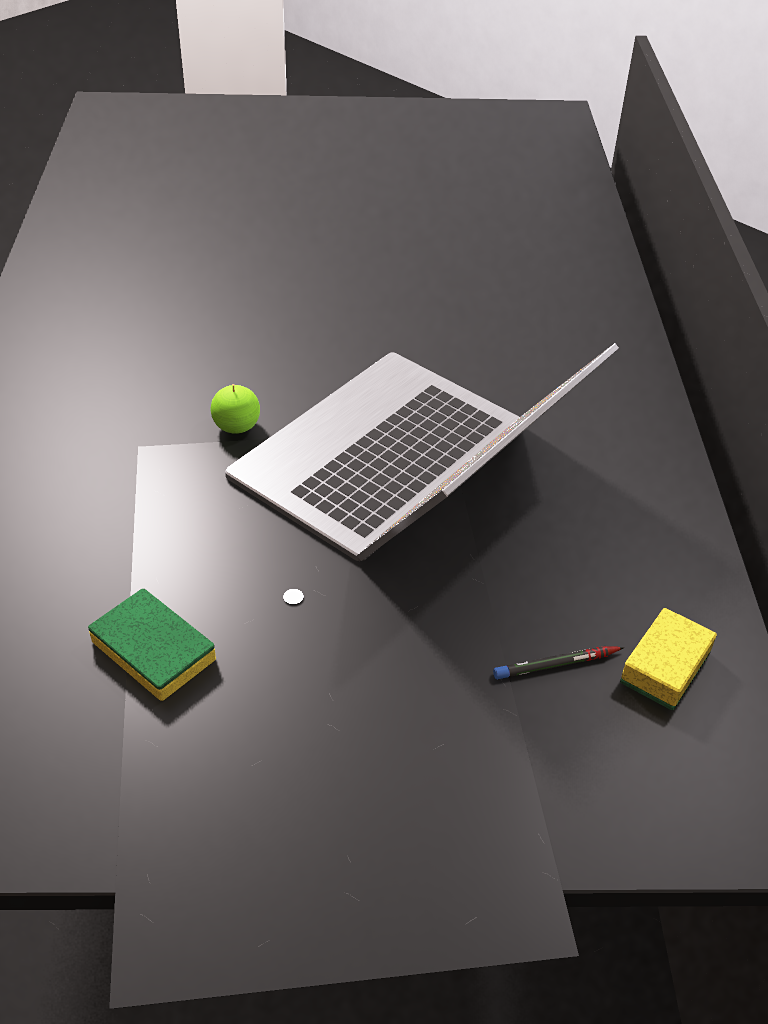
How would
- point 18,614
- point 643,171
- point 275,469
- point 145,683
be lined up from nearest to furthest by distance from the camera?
point 145,683, point 18,614, point 275,469, point 643,171

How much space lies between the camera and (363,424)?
1360mm

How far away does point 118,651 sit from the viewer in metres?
1.09

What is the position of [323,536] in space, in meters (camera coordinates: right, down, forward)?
(-0.067, 0.027, 1.228)

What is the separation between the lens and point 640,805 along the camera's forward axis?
3.308 feet

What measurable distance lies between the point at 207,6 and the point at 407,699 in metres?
2.22

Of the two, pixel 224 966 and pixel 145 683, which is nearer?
pixel 224 966

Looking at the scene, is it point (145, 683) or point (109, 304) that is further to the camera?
point (109, 304)

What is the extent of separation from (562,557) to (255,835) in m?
0.46

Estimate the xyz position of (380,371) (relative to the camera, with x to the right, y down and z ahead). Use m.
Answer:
(-0.005, -0.182, 1.437)

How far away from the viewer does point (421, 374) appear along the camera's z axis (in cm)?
143.4

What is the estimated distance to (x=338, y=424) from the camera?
1359 millimetres

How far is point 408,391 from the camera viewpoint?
1.41 meters

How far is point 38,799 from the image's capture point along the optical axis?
39.23 inches

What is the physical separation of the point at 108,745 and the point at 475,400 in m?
0.63

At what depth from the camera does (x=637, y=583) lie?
1202mm

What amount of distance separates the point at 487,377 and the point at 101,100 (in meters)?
1.02
